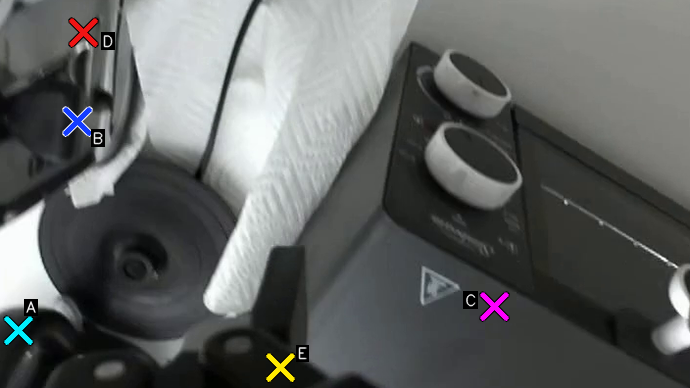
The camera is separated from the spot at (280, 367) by 0.11 m.
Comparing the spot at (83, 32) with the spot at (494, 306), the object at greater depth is the spot at (83, 32).
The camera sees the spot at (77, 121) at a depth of 0.34 m.
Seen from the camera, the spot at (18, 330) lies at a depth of 0.46 m.
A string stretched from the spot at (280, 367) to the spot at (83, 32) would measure 0.32 m.
